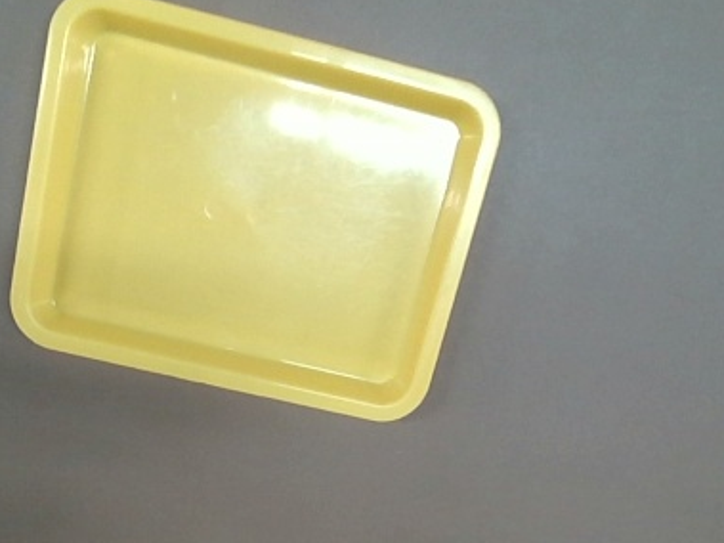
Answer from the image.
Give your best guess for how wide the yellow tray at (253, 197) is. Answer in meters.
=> Width-wise, the yellow tray at (253, 197) comes in at 0.331 m.
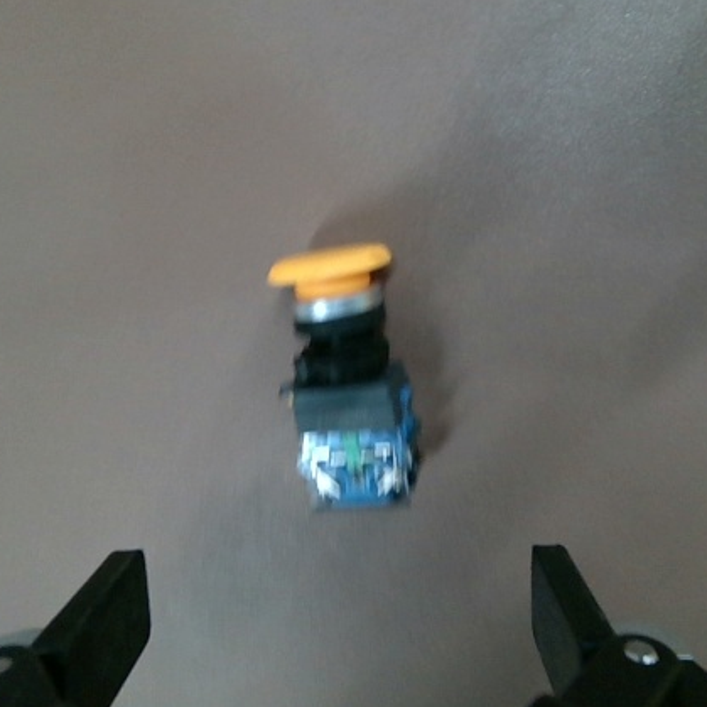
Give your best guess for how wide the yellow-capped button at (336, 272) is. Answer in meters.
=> Width-wise, the yellow-capped button at (336, 272) comes in at 0.016 m.
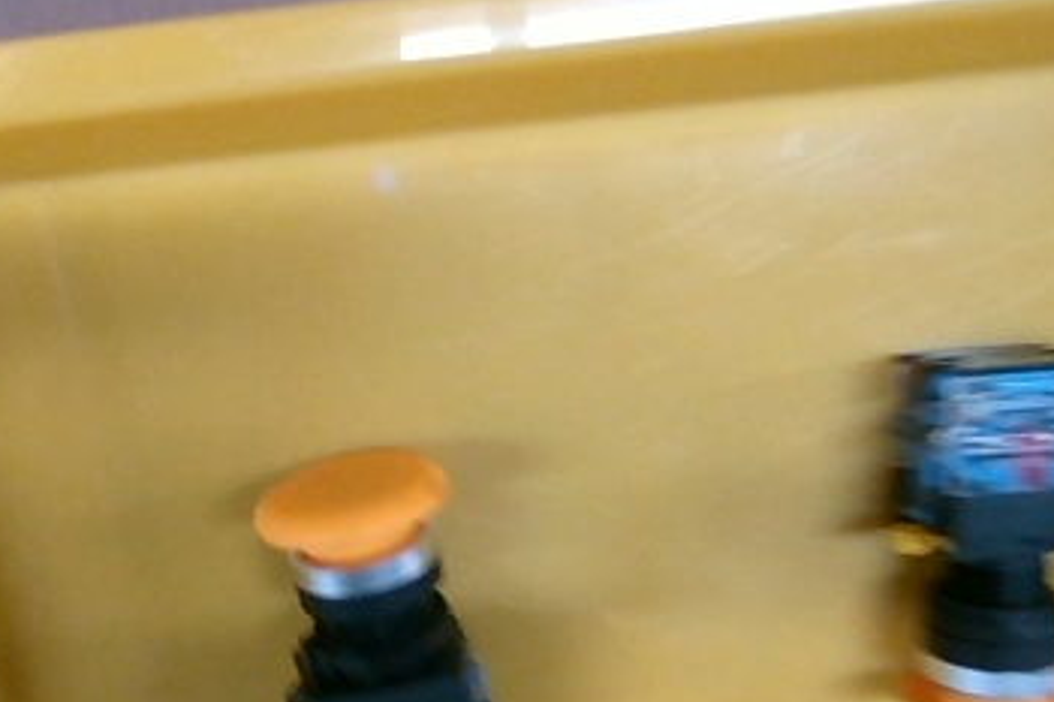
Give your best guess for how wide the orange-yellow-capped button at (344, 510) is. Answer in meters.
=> Width-wise, the orange-yellow-capped button at (344, 510) comes in at 0.036 m.
